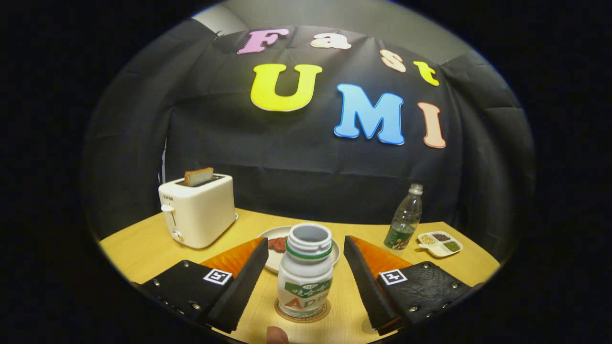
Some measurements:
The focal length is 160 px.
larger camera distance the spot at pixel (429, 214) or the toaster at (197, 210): The spot at pixel (429, 214)
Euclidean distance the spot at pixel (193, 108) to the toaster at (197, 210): 62.9 cm
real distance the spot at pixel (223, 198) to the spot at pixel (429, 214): 93.6 cm
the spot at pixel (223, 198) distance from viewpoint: 37.0 cm
